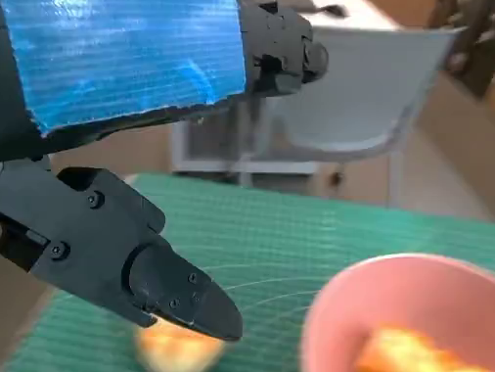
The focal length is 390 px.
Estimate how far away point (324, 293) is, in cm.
26.4
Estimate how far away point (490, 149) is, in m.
1.89
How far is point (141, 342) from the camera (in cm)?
28.8
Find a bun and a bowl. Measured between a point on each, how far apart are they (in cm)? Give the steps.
Bun: pixel (177, 355), depth: about 27.9 cm
Bowl: pixel (378, 306), depth: about 30.2 cm
Gap in the image plane: about 15.7 cm
Depth gap = 30.2 - 27.9 = 2.3 cm
Total distance = sqrt(gap in the image plane^2 + depth gap^2) = sqrt(15.7^2 + 2.3^2) = 15.9 cm
